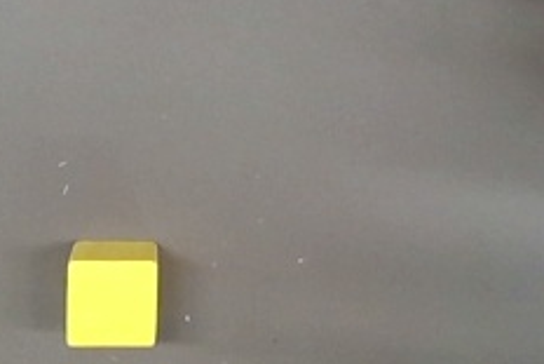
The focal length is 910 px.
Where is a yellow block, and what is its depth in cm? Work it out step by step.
Location: (111, 273)
Edges: (112, 243), (112, 346)
Apparent size = 346 - 243 = 103 px
Actual size ≈ 5.8 cm
Distance = focal length * actual size / apparent size = 910 * 5.8 / 103 = 51.2 cm
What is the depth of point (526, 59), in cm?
54.8
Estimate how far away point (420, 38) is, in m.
0.55
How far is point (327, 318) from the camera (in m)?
0.56
